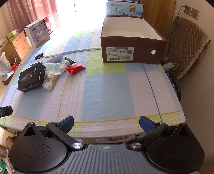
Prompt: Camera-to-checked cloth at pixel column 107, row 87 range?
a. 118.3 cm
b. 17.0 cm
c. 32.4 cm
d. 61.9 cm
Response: c

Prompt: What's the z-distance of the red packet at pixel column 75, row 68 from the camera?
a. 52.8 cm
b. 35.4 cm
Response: b

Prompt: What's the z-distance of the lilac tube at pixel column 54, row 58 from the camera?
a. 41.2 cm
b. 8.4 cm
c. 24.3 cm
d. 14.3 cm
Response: a

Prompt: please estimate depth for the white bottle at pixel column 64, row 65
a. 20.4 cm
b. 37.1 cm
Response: b

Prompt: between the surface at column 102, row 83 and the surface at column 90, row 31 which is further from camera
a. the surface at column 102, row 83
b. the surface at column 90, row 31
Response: b

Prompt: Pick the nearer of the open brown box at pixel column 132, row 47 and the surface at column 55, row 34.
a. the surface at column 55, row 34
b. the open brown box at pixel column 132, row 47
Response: b

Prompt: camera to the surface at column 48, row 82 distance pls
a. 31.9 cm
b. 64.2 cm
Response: a

